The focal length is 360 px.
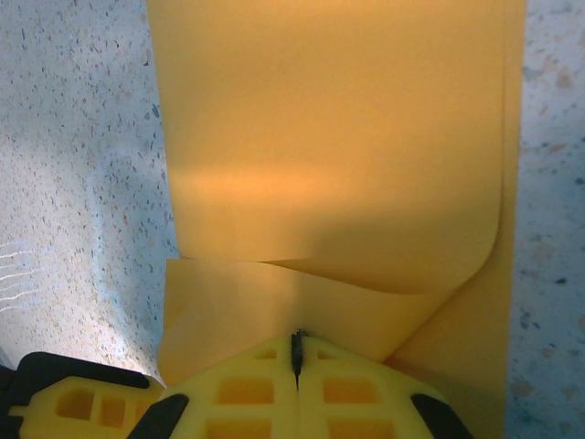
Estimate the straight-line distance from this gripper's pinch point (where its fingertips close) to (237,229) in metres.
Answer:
0.04

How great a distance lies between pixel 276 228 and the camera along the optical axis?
0.09 m

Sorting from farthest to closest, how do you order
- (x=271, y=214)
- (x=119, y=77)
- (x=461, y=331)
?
(x=119, y=77) → (x=271, y=214) → (x=461, y=331)

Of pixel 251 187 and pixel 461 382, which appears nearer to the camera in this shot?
pixel 461 382

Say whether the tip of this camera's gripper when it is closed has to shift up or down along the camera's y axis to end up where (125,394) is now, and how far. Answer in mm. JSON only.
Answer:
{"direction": "down", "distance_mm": 21}

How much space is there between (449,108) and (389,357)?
0.174 feet

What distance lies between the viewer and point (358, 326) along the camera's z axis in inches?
3.23

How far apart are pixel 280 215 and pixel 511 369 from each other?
58 mm

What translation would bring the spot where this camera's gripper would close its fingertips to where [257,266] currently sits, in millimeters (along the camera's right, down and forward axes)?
(-12, -22, 7)

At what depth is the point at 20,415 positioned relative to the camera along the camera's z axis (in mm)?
96

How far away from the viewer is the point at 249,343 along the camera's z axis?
10.9 centimetres

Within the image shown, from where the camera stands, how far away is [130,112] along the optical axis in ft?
0.43

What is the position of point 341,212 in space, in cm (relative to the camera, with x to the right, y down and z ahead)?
(1.1, -0.2, 8.0)

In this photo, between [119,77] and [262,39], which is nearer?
[262,39]

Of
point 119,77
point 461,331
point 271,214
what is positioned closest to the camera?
point 461,331

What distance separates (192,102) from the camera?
4.23 inches

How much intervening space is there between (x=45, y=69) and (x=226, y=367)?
0.19 meters

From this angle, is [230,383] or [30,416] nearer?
[230,383]

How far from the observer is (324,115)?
0.257 ft

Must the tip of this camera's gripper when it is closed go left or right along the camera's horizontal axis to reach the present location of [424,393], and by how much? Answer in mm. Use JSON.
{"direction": "right", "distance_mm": 22}

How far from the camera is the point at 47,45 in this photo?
172mm

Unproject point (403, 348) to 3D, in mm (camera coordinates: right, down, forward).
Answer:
(24, 27, 77)

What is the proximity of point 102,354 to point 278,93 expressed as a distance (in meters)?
0.18

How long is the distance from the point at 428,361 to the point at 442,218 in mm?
30

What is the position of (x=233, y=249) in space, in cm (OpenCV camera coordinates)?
(-1.8, 0.8, 10.6)

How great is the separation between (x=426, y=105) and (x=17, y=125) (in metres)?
0.26

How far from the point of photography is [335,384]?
2.76 inches
